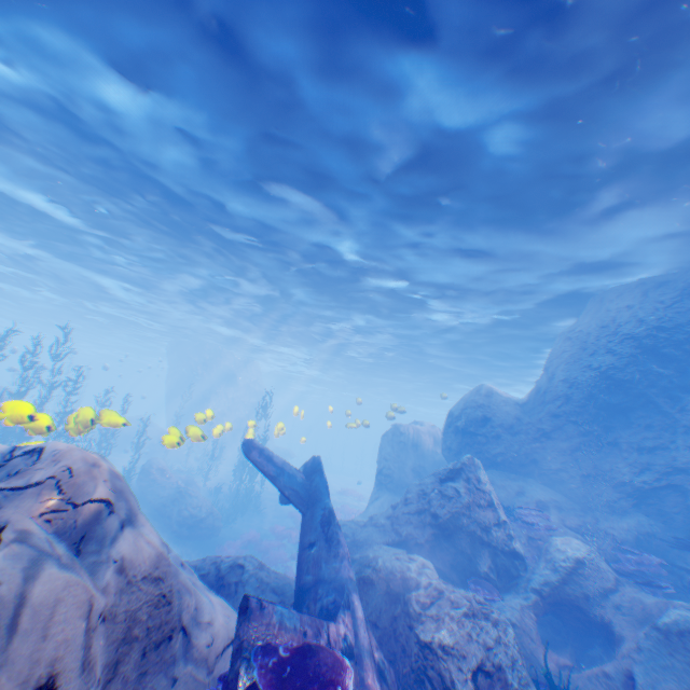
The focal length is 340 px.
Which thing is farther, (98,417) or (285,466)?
(285,466)

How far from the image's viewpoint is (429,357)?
28.8 meters

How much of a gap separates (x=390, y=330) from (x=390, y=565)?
17.4m

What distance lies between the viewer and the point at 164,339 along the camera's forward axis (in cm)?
4131

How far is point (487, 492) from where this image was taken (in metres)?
10.4

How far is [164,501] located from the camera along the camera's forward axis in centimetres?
1895

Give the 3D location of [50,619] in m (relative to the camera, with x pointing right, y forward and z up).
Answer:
(-2.30, 2.69, -2.14)

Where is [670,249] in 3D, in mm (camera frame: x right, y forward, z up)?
(10710, 11367, 3144)

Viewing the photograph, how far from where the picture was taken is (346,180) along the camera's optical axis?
10.9 m

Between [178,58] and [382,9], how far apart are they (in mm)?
4894

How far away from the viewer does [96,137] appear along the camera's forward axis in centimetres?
1102

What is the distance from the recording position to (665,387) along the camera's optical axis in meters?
11.9

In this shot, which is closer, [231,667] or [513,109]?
[231,667]

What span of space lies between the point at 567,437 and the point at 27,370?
24.1 m

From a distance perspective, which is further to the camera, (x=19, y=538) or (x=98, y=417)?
(x=98, y=417)

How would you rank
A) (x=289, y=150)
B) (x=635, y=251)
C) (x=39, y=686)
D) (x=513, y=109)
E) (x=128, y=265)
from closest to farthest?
1. (x=39, y=686)
2. (x=513, y=109)
3. (x=289, y=150)
4. (x=635, y=251)
5. (x=128, y=265)

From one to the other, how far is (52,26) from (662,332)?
63.7 feet

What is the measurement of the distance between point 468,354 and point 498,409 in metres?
11.6

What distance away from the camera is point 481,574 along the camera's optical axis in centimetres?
916

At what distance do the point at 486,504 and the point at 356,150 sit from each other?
1086 centimetres

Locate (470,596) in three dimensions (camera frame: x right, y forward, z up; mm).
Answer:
(2453, 6738, -4917)

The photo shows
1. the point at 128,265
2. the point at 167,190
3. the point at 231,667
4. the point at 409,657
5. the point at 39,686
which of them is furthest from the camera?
the point at 128,265

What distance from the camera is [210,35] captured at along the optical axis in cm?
746
